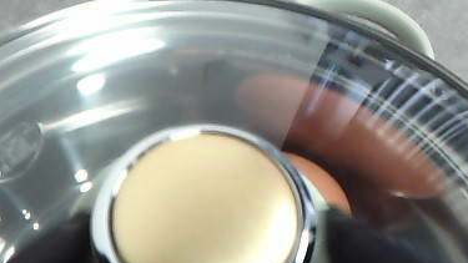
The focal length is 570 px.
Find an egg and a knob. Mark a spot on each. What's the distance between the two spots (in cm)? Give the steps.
Egg: pixel (323, 180), depth ≈ 22.7 cm
Knob: pixel (205, 217), depth ≈ 11.4 cm
Gap across the image ≈ 4.7 cm
Depth gap = 22.7 - 11.4 = 11.3 cm
Distance = √(gap across the image² + depth gap²) = √(4.7² + 11.3²) = 12.2 cm
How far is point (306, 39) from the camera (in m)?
0.220
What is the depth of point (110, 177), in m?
0.122
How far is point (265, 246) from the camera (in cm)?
11.0
